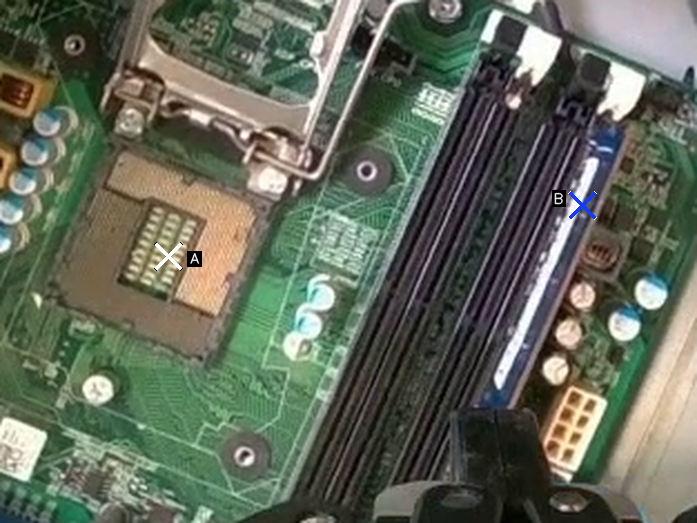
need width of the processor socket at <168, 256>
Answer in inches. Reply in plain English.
I'd say 1.6 inches.
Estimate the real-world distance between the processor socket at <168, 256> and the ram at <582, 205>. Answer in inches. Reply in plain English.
About 3.9 inches apart.
